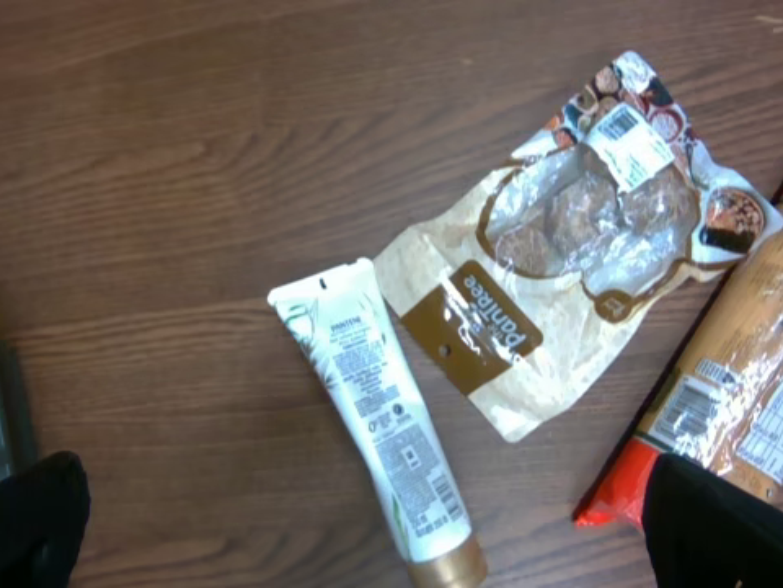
the packet at (524, 280) left-right offset from the jaws: Right by 10.5 cm
gripper lateral delta to the tube: Left by 1.7 cm
remaining end effector advance to the packet at (524, 280): 23.4 cm
the tube forward offset from the fingertips along the gripper's axis: 23.4 cm
